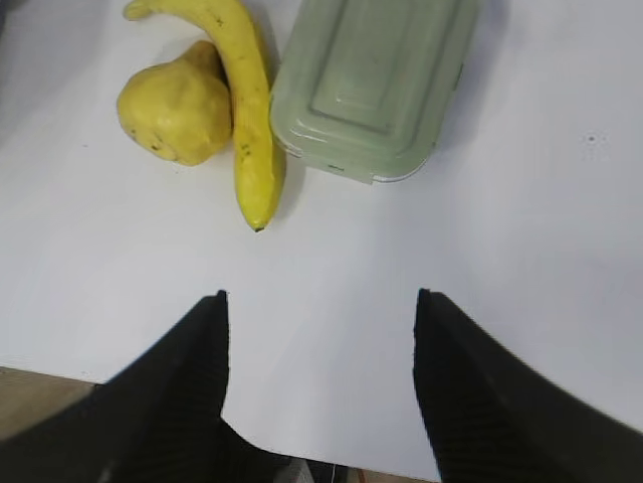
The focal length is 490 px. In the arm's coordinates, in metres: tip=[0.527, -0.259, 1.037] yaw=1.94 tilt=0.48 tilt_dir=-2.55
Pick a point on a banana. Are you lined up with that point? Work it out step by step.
Banana: at (242, 101)
Spot straight below the gripper: (349, 271)
Offset right in the picture ~ -0.067 m
Offset up in the picture ~ 0.113 m
Picture right, in the arm's axes = (cos(yaw), sin(yaw)) = (cos(1.94), sin(1.94)) = (-0.361, 0.933)
Picture up, in the arm's axes = (-sin(yaw), cos(yaw)) = (-0.933, -0.361)
Move = offset right * picture right + offset up * picture up = -0.067 * (-0.361, 0.933) + 0.113 * (-0.933, -0.361) = (-0.081, -0.103) m
Target = tip + move = (0.527, -0.259) + (-0.081, -0.103) = (0.446, -0.362) m
Length of the move = sqrt((-0.081)**2 + (-0.103)**2) = 0.131 m
Lined up (within 0.02 m)? 0.131 >= 0.02, so no
